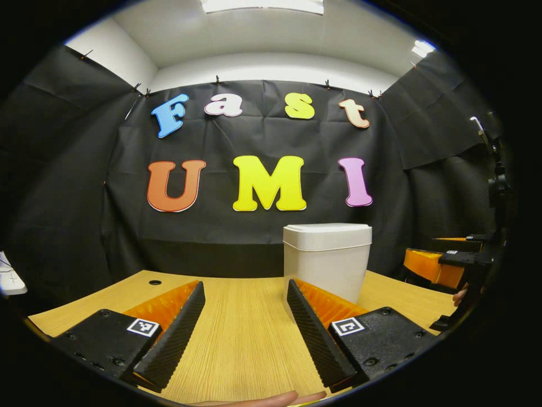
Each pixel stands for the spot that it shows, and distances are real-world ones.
The distance from point (240, 100) to point (144, 271) is 1151mm.
The camera depth at point (190, 213) is 734mm.
The Euclidean distance from point (213, 109) to point (281, 237) measures 853mm.
By my estimate, point (144, 271) is 613mm from the camera.
Point (213, 109) appears at a camera distance of 849mm.
Point (240, 100) is at a depth of 889mm.
